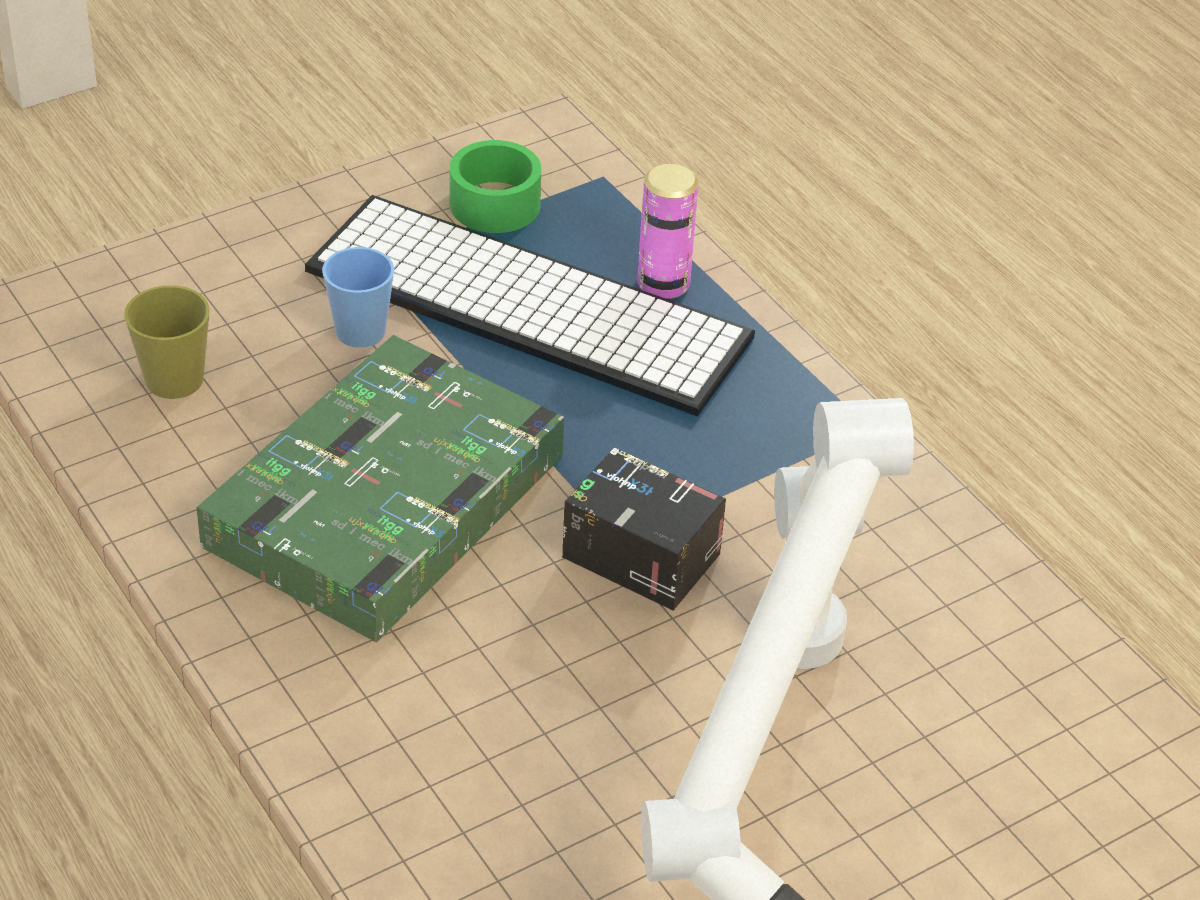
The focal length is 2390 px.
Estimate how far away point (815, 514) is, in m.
1.741
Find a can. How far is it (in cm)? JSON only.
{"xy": [667, 230], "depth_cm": 231.5}
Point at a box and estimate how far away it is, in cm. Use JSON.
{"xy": [643, 528], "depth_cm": 204.7}
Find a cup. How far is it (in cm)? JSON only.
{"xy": [169, 338], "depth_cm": 218.2}
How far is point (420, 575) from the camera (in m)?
2.053
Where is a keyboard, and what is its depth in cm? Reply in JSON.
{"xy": [546, 306], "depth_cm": 233.9}
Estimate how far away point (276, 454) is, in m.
2.124
